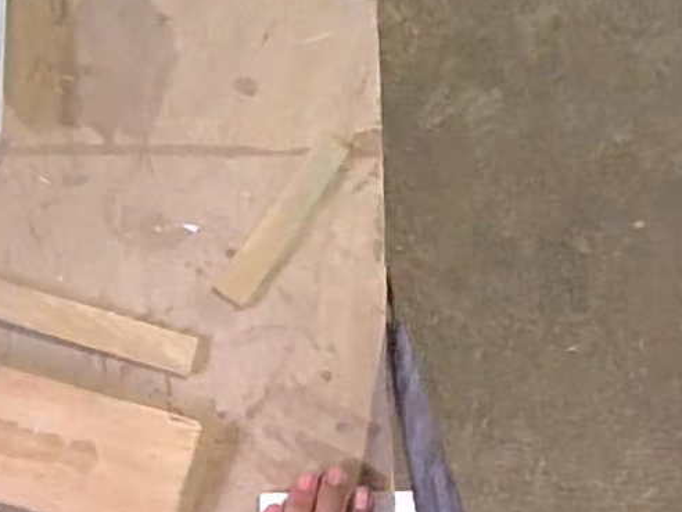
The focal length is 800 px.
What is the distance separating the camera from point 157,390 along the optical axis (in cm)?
53.7

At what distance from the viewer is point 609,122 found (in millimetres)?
1417

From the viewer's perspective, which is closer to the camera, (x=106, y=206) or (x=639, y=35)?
(x=106, y=206)

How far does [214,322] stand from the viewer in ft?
1.812

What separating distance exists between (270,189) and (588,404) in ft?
3.098

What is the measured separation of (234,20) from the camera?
607 mm

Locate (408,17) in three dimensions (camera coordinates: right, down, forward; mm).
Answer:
(121, -427, 1533)

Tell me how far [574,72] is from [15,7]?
3.494ft

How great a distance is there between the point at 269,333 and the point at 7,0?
29.5 centimetres

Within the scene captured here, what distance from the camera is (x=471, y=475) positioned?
129.7 centimetres

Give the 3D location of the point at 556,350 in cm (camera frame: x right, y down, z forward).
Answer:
(36.3, 16.2, 135.4)

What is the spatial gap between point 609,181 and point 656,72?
207 millimetres

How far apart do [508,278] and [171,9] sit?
88.1cm

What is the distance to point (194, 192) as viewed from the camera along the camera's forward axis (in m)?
0.571

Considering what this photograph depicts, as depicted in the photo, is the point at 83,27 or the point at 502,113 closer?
the point at 83,27

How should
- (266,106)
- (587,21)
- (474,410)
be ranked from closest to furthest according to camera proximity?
1. (266,106)
2. (474,410)
3. (587,21)

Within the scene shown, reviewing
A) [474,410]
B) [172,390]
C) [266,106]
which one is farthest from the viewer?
[474,410]

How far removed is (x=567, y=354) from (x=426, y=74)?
55.4 cm

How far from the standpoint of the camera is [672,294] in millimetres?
1409

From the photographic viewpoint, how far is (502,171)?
1.372 meters

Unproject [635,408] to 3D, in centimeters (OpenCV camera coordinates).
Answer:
(50.0, 26.1, 135.5)

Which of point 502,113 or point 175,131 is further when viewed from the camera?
point 502,113

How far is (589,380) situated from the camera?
135.4cm
